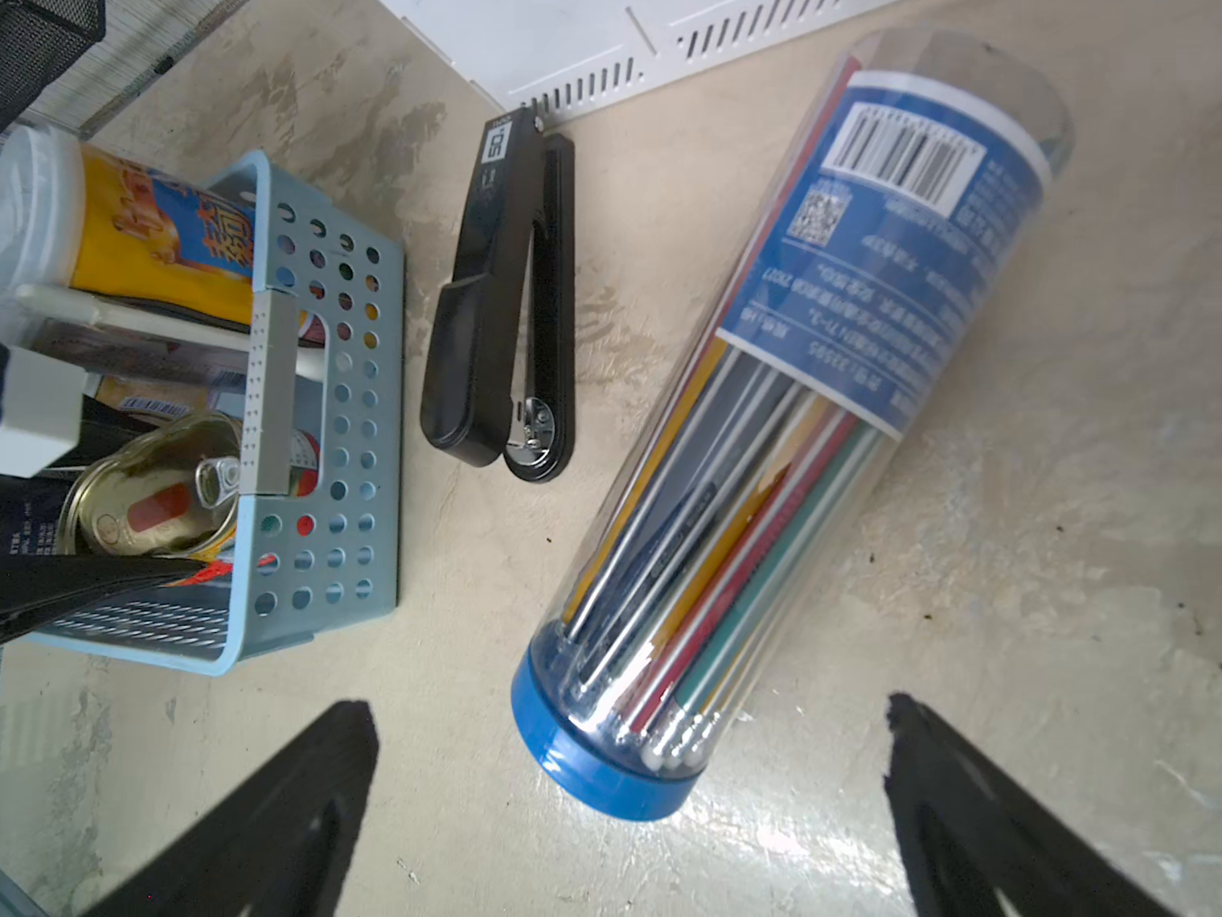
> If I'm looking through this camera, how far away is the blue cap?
Roughly 0.151 m.
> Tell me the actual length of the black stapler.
0.142 m, roughly.
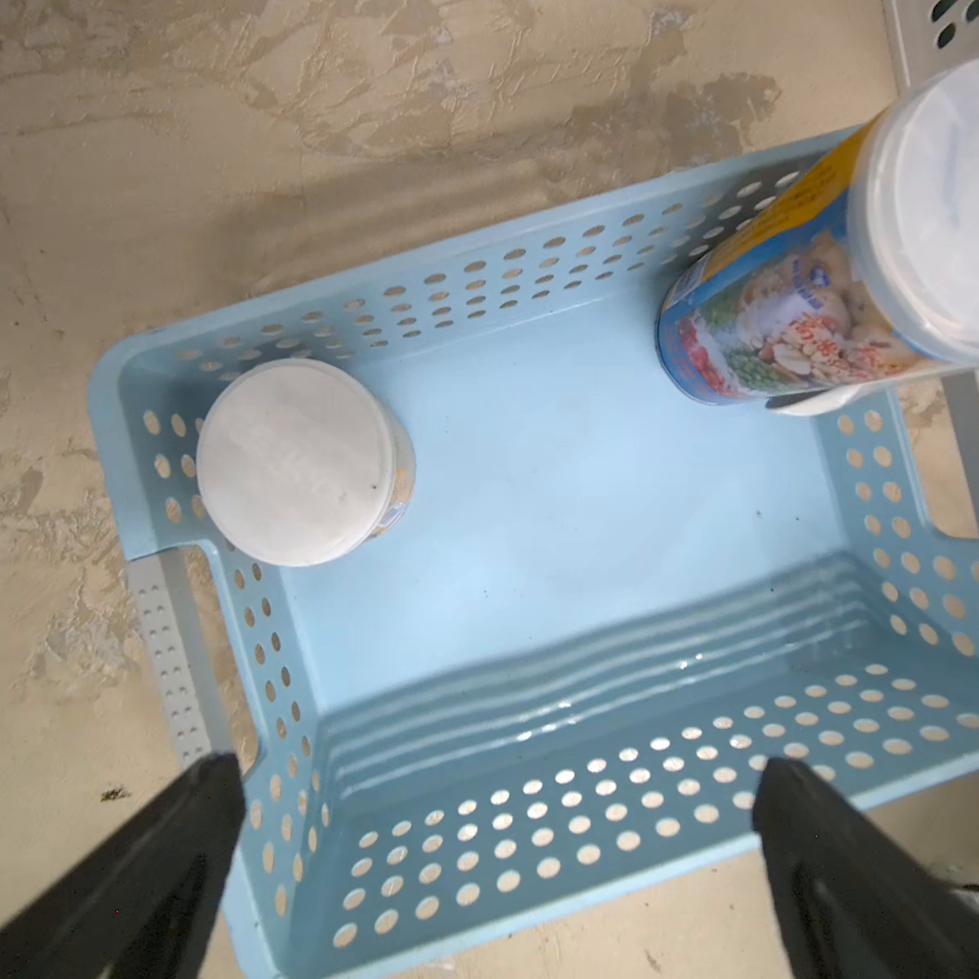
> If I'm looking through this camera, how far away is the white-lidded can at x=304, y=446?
Roughly 0.181 m.
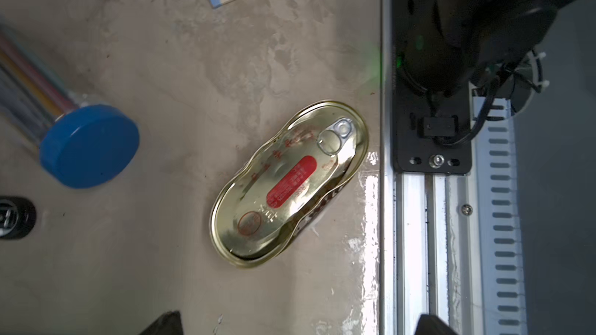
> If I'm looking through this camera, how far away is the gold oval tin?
Roughly 0.194 m.
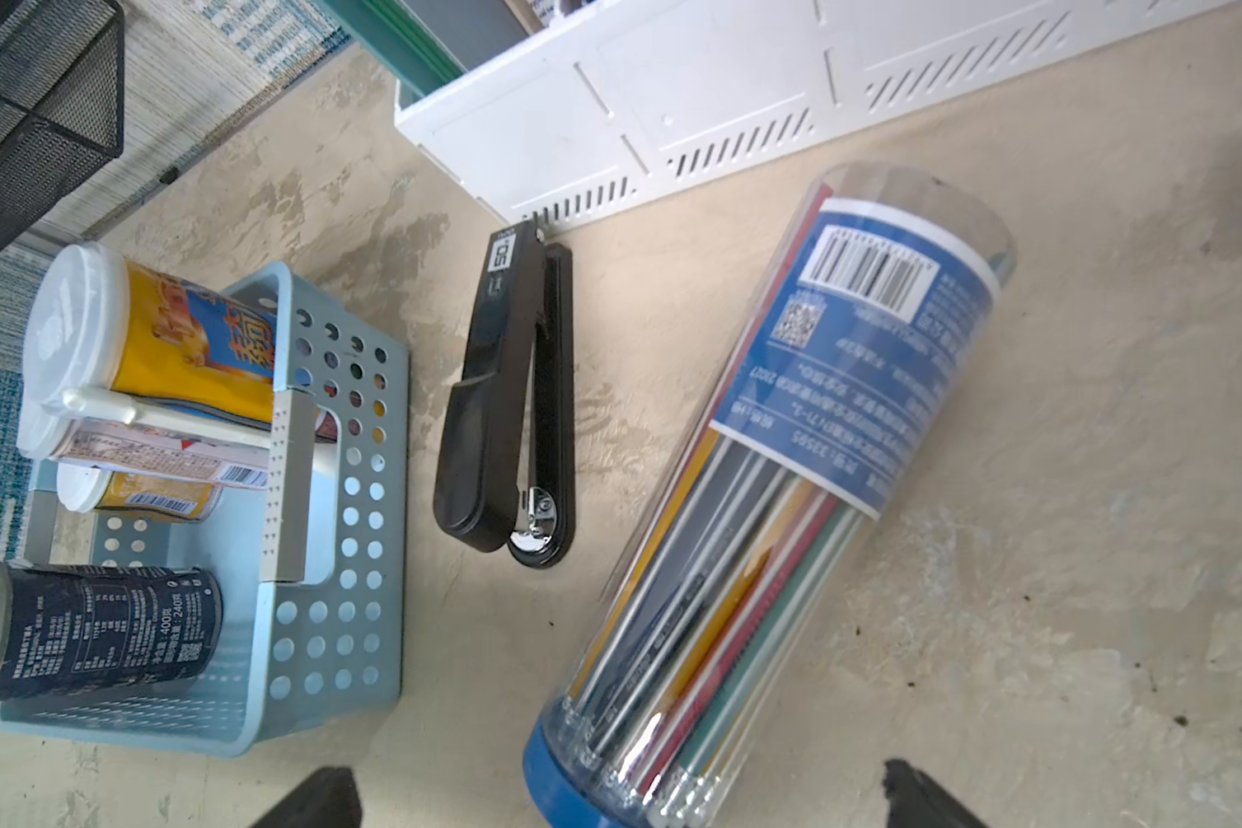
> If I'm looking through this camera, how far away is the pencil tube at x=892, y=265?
Roughly 0.150 m.
